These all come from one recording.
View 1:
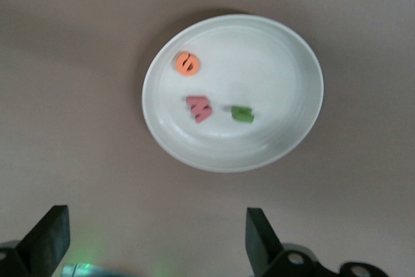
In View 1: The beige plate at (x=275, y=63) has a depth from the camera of 33 cm.
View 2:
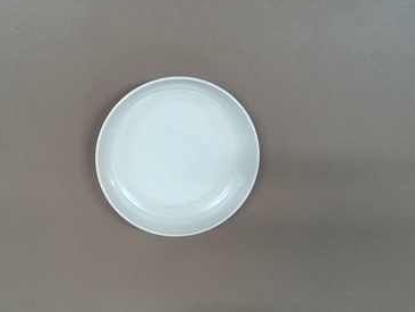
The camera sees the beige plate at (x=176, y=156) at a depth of 55 cm.
